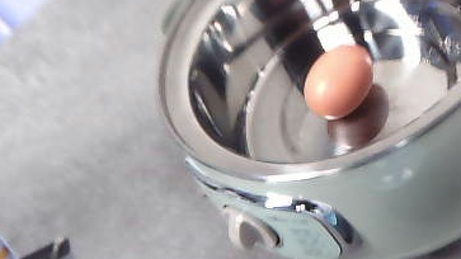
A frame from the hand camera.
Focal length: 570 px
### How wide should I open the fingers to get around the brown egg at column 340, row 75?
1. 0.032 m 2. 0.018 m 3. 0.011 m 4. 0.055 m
4. 0.055 m

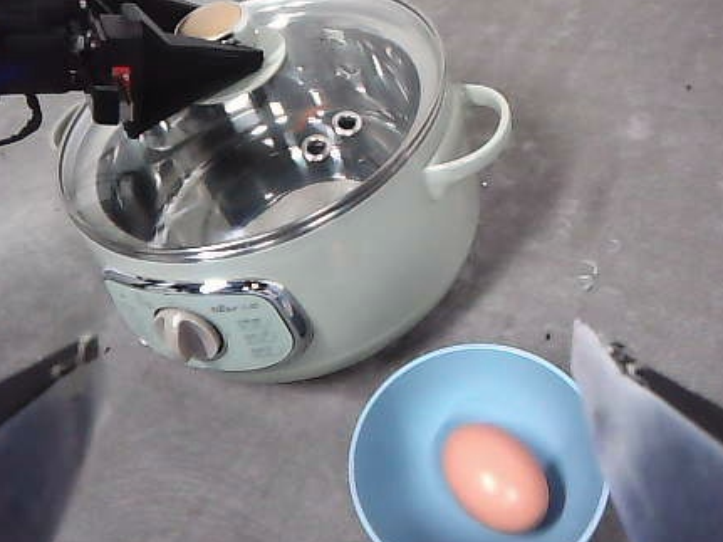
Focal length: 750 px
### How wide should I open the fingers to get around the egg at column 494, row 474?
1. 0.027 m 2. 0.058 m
2. 0.058 m

